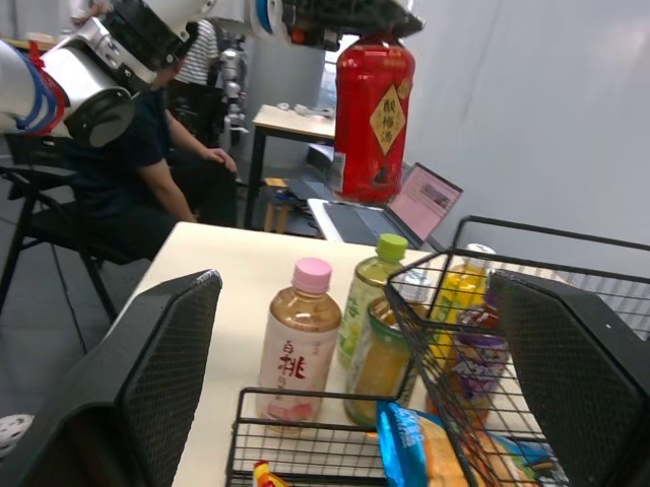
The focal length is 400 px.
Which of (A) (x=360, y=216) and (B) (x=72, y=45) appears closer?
(B) (x=72, y=45)

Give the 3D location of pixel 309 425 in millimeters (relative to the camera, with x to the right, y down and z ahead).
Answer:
(-14, 134, 295)

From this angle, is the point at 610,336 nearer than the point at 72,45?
Yes

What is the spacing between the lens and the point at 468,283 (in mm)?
417

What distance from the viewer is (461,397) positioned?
0.362 meters

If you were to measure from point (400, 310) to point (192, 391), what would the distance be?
16.6 cm

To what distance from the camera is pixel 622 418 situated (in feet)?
0.199

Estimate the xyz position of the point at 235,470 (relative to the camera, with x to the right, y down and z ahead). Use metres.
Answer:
(-0.071, 0.171, 0.301)

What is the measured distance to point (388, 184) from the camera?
0.314m

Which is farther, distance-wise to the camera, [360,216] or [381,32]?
[360,216]

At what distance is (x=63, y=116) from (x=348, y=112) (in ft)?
0.783

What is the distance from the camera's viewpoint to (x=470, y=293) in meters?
0.391

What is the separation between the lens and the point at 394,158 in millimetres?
309

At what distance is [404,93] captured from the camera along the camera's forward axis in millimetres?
292

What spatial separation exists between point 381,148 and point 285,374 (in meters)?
0.197

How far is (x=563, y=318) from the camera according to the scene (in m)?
0.074

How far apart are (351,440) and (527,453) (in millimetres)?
133

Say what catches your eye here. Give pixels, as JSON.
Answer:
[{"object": "person", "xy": [152, 152]}]
